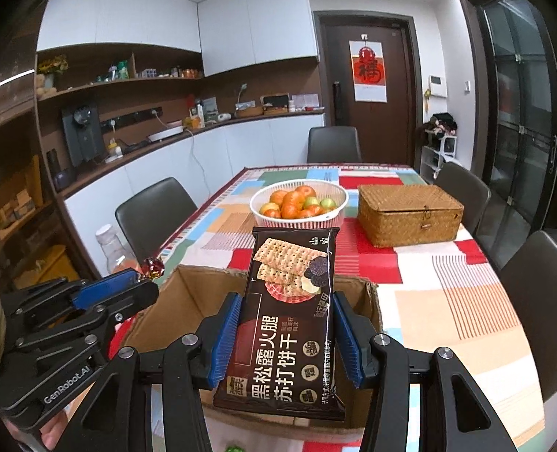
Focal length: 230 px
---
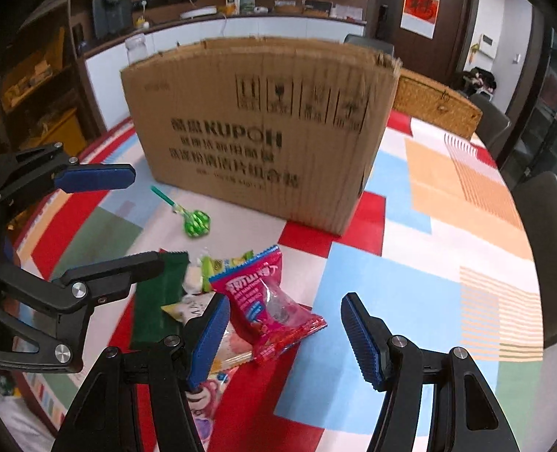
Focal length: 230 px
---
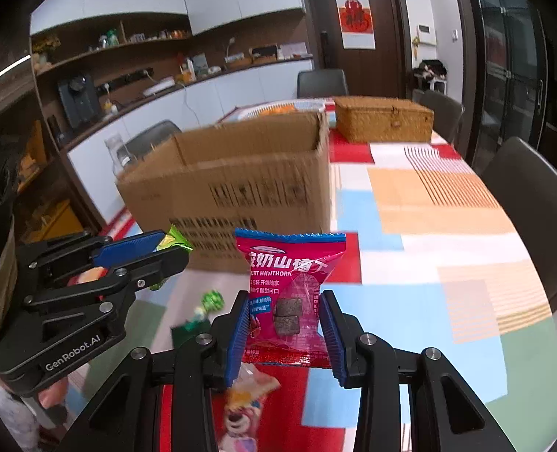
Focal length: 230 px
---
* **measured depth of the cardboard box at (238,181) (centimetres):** 18
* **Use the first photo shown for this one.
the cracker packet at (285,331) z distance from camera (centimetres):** 10
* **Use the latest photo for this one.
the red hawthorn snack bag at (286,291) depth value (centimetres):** 10
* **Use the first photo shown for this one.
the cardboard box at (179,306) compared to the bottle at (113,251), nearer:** cardboard box
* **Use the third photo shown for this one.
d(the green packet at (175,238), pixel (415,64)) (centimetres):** 250
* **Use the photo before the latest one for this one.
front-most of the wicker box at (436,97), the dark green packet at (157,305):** dark green packet
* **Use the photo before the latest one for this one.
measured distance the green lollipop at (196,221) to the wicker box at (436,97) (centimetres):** 54
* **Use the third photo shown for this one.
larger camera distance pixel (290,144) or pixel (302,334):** pixel (290,144)
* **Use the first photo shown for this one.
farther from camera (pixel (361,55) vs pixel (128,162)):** pixel (361,55)
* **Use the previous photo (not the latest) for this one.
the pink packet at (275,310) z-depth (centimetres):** 14
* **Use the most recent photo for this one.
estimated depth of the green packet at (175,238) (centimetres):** 14
